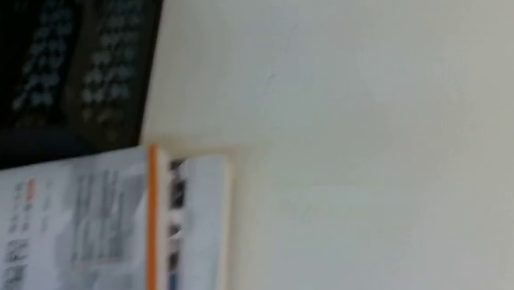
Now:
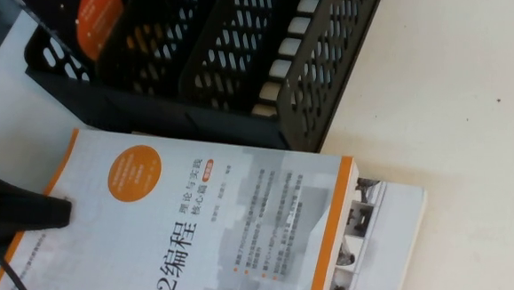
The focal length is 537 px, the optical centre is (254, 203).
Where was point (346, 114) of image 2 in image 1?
[154, 116]
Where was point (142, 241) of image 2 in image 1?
out of view
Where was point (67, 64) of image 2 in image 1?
out of view
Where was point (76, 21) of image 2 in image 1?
out of view
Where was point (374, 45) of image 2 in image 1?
[165, 55]
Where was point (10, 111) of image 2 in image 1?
out of view
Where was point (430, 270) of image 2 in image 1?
[250, 222]
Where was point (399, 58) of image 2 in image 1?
[187, 60]
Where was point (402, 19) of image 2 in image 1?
[183, 29]
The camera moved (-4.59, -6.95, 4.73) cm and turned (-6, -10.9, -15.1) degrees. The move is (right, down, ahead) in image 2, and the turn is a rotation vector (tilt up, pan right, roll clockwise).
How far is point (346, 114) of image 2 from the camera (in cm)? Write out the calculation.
In image 1: (154, 116)
Lens distortion: small
With the camera's turn undone = (154, 116) rotated by (6, 10.9, 15.1) degrees = (289, 49)
Parallax in y = 49 − 114 = -65 px
Pixels from centre = 49 − 203 = -154 px
Depth = (focal length × move down − pixels from centre × move ahead) ÷ parallax = (537 × (-6.95) − (-154) × 4.73) ÷ (-65) = (-3732.15 − (-728.42)) ÷ (-65) = -3003.73 ÷ (-65) = 46.2 cm
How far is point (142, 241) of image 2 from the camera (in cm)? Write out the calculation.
In image 1: out of view, so can't triangulate
Estimated depth ≈ 41.7 cm
